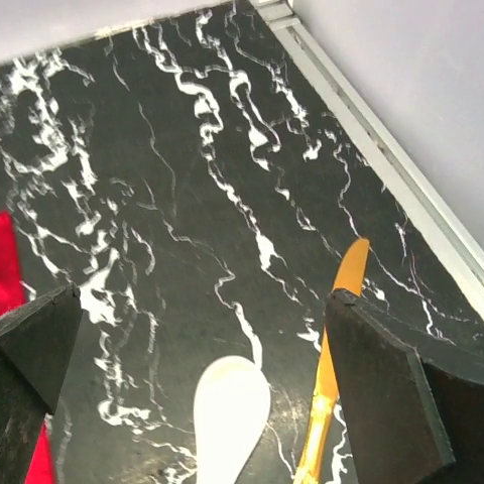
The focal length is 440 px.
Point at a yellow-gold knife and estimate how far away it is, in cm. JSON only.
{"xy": [353, 264], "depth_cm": 30.9}
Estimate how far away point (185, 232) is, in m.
0.329
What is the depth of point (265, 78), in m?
0.410
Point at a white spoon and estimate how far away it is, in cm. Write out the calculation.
Pixel: (234, 393)
Edges: (194, 419), (266, 419)
Apparent size = 266 − 194 = 72 px
Actual size ≈ 4.2 cm
Depth = focal length × actual size ÷ apparent size = 440 × 4.2 ÷ 72 = 25.7 cm
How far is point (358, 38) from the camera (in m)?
0.414
